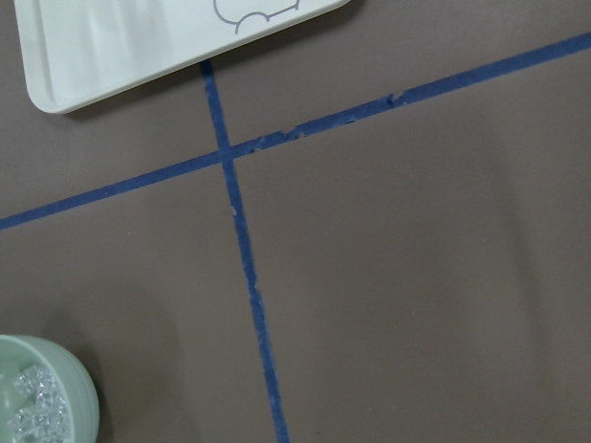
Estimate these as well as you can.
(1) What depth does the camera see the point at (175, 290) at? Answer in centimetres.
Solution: Somewhere near 35.2 cm.
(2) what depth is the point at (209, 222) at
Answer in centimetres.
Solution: Its depth is about 34.5 cm.
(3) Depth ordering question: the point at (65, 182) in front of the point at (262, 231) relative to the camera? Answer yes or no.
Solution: No.
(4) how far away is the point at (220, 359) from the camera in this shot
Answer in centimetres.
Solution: 33.8 cm or so.
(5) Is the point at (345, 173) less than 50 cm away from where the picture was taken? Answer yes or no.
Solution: Yes.
